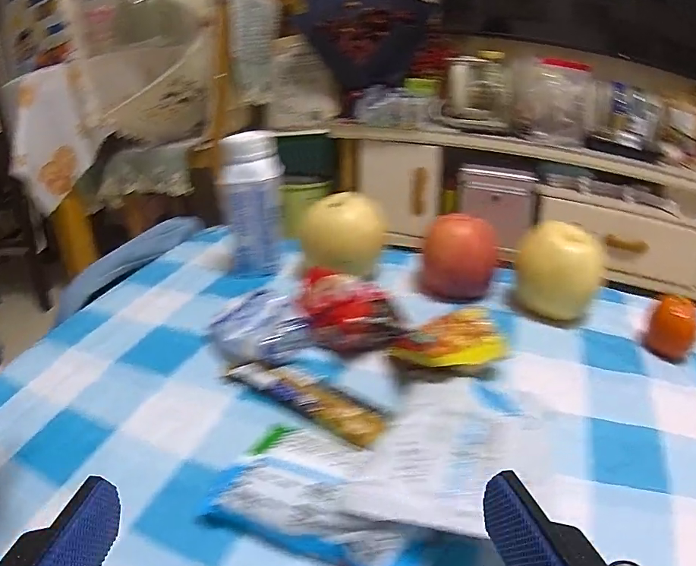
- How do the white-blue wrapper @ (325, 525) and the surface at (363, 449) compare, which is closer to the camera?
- The nearer one is the white-blue wrapper @ (325, 525).
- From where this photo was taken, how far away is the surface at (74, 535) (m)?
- Approximately 0.073 m.
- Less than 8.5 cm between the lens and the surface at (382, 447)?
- No
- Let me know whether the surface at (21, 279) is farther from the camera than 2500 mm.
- No
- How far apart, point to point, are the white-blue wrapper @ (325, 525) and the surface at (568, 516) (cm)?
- Somewhere around 12.9 cm.
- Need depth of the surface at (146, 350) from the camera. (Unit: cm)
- 33.9 cm.
